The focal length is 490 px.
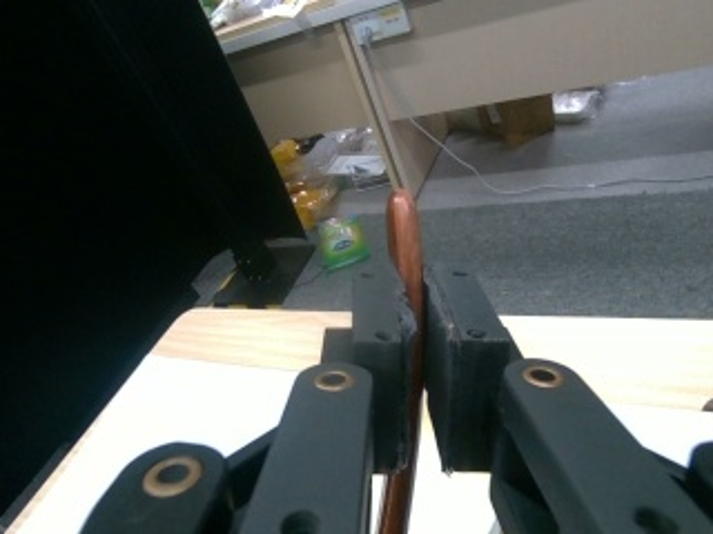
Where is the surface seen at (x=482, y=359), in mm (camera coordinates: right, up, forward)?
(20, -15, 77)

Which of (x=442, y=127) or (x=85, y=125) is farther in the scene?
(x=442, y=127)

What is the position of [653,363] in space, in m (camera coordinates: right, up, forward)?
(0.206, -0.067, 0.330)

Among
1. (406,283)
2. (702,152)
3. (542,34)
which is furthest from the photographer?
(702,152)

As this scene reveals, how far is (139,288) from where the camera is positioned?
1.452m

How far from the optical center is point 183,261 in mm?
1604

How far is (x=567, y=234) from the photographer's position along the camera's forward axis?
1371 millimetres

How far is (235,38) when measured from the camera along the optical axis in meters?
1.596

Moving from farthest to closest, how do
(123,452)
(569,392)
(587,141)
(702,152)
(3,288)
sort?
(587,141), (702,152), (3,288), (123,452), (569,392)

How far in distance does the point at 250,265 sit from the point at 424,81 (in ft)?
2.723

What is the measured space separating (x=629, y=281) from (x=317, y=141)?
5.587 feet

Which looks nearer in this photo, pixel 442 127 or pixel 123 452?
pixel 123 452

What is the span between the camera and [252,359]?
0.482 m

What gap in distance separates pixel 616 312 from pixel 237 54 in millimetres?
1428

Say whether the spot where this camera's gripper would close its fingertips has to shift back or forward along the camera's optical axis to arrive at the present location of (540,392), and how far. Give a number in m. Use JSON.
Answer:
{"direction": "back", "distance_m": 0.045}

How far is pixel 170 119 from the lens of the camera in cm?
134.7

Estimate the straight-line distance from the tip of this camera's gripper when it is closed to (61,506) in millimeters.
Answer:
429

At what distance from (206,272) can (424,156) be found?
0.938 m

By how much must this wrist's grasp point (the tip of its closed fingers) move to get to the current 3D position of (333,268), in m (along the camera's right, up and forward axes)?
(-0.090, 0.004, 1.535)

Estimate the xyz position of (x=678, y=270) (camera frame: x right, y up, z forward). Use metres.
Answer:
(0.773, -0.008, 1.142)

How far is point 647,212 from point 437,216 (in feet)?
2.055

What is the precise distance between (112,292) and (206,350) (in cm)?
100.4

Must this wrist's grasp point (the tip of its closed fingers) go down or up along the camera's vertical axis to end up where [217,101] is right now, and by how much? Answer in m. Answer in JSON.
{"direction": "up", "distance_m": 0.469}

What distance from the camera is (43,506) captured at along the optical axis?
0.407 m

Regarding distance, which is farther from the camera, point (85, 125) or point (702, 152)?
point (702, 152)

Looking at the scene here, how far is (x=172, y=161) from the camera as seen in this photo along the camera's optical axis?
4.770ft

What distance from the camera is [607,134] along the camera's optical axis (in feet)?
5.520
